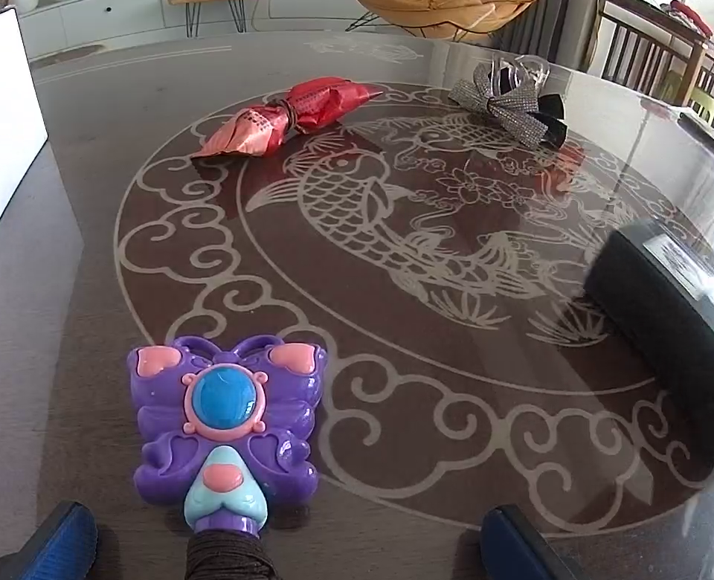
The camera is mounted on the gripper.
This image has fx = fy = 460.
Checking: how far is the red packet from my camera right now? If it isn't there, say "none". 9.0 in
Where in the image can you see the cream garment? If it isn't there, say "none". none
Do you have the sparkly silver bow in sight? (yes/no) Yes
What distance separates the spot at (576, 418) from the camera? 5.5 in
